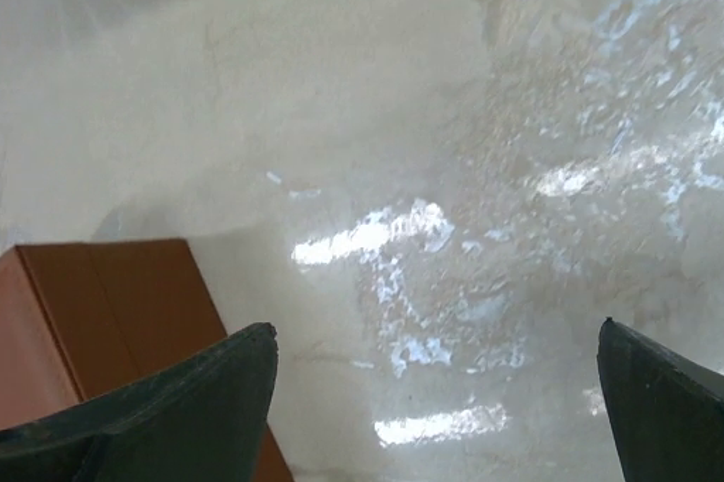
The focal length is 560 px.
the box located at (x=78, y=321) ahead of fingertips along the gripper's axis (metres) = 0.042
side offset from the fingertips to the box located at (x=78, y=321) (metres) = left: 0.142
